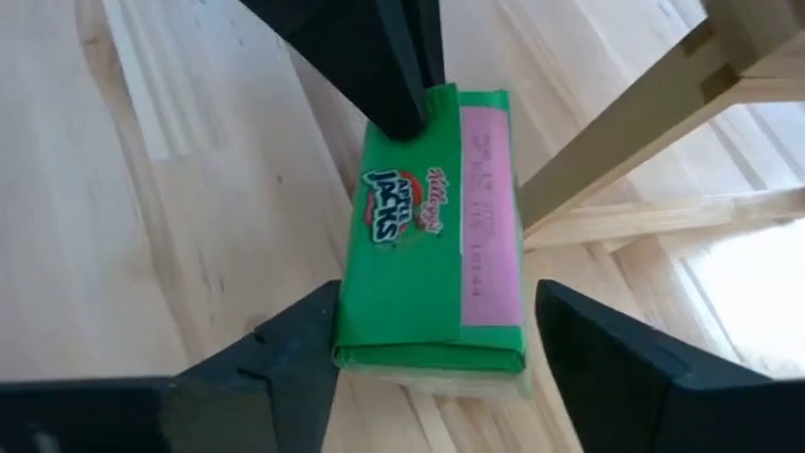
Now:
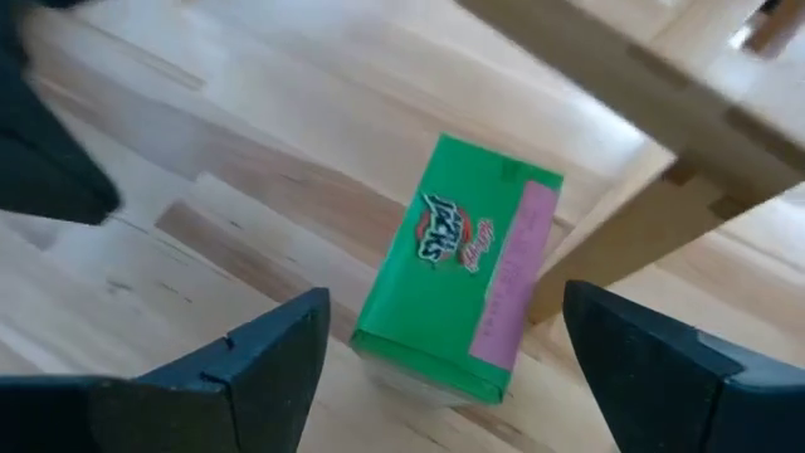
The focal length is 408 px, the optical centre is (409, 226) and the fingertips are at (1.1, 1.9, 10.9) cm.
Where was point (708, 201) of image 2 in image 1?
[703, 77]
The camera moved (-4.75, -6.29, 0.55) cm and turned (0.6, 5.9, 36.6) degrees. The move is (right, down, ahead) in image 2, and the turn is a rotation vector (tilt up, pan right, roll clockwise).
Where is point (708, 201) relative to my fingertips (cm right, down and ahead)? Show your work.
In image 1: (703, 77)
Lens distortion: small
Corrected for the turn = (703, 77) rotated by (-0.6, -5.9, -36.6) degrees = (511, -36)
Shift in y = -36 − 201 = -237 px
Pixels from centre = -36 − 226 = -262 px
Depth = (focal length × move down − pixels from centre × move ahead) / shift = (408 × (-6.29) − (-262) × 0.55) / (-237) = (-2566.32 − (-144.1)) / (-237) = -2422.22 / (-237) = 10.2 cm
Right of the camera = (x − centre x) × depth / focal length = (708 − 409) × 10.2 / 408 = 7.5 cm
Down from the camera = (y − centre y) × depth / focal length = (201 − 226) × 10.2 / 408 = -0.6 cm
Offset = (right, down, depth) − fingertips = (7.5, -0.6, 10.2) − (1.1, 1.9, 10.9) = (6.4, -2.5, -0.7) cm
Between the fingers? no
